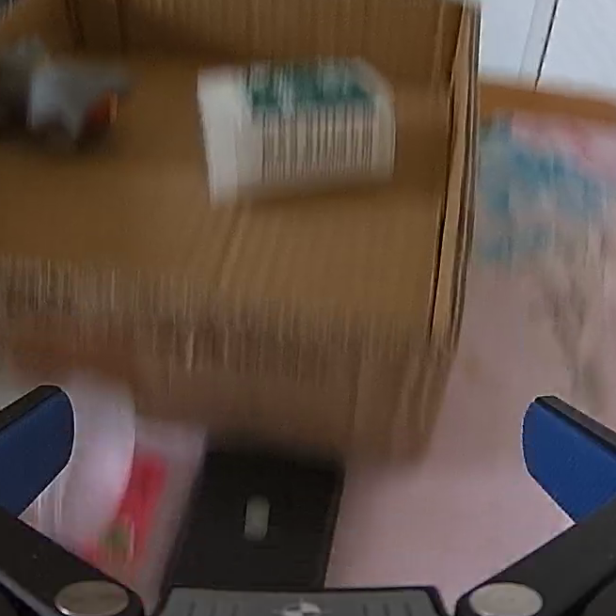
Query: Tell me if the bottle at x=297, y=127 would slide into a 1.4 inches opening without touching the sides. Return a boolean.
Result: false
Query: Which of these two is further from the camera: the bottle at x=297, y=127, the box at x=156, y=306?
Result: bottle
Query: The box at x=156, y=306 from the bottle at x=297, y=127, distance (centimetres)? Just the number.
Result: 12.2
